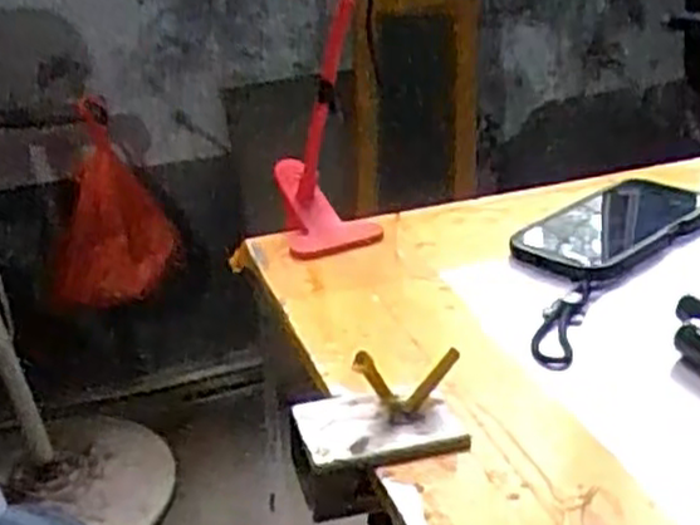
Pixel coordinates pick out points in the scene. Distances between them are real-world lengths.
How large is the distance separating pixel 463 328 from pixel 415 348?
0.128 ft

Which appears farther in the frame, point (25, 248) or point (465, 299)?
point (25, 248)

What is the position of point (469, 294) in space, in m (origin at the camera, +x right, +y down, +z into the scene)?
(0.078, 0.021, 0.589)

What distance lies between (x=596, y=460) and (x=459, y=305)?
16.5 centimetres

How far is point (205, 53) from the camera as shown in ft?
5.221

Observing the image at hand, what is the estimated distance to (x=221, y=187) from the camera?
5.325ft

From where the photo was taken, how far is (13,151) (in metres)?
1.545

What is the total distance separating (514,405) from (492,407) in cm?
1.3

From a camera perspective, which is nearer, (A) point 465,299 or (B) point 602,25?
(A) point 465,299

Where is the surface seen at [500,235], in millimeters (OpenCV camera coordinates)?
(109, -20, 650)

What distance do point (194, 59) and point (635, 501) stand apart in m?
1.331

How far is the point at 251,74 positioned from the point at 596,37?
68.6 centimetres

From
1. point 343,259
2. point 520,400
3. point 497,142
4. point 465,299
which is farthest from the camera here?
point 497,142

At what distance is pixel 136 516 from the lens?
143.4cm

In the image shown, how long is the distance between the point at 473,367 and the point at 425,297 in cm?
8.2

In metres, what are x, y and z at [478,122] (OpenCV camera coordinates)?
(0.274, -0.299, 1.914)

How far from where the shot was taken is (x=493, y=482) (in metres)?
0.425

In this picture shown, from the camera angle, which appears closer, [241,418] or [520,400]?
[520,400]

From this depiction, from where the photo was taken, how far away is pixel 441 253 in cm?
64.4

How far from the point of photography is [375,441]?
44.7 centimetres

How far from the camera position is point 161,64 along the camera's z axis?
158.3 centimetres

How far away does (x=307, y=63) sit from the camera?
63.33 inches

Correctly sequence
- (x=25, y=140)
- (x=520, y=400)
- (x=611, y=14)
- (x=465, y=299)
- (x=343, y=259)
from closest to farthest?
(x=520, y=400), (x=465, y=299), (x=343, y=259), (x=25, y=140), (x=611, y=14)
